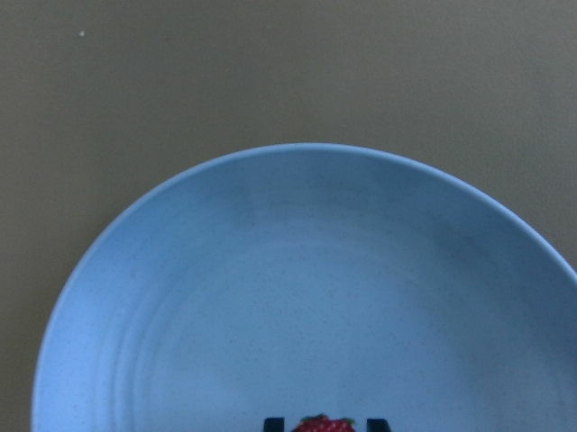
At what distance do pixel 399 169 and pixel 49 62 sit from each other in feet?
0.59

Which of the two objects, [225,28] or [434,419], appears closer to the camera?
[434,419]

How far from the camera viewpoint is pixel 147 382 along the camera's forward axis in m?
0.19

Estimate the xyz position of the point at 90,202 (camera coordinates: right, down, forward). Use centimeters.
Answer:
(-9.6, -0.6, 20.2)

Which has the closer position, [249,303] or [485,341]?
[485,341]

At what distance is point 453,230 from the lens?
0.16m

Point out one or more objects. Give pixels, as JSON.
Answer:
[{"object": "strawberry", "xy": [325, 423]}]

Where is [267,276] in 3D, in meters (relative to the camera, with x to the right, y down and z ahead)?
(-0.010, 0.027, 0.181)

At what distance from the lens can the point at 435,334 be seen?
167mm

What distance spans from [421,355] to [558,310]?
0.172 feet

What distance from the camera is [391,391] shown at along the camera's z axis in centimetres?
17.0

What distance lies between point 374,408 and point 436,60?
145mm

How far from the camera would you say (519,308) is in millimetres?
153

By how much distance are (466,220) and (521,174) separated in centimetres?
3.5

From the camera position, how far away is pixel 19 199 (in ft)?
0.69

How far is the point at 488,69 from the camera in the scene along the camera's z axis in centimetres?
16.7

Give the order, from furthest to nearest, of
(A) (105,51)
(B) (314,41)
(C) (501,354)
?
(A) (105,51) → (B) (314,41) → (C) (501,354)

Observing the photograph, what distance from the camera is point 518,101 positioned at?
16.4cm
